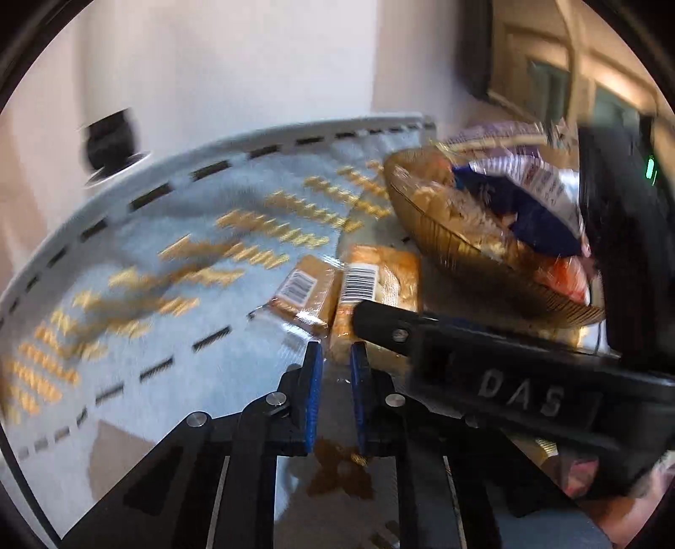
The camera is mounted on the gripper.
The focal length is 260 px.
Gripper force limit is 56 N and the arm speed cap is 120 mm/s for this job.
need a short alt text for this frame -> Gripper reaching toward wrapped snacks on a patterned cloth
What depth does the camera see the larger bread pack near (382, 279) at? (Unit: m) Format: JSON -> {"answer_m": 0.135}
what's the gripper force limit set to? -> The gripper force limit is 56 N.
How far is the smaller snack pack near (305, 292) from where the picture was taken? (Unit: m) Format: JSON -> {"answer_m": 0.144}
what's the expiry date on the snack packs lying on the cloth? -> Can't tell, no expiry date is readable in this photo.
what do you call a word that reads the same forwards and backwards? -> It's called a palindrome.
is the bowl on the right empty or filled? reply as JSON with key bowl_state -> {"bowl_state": "filled"}
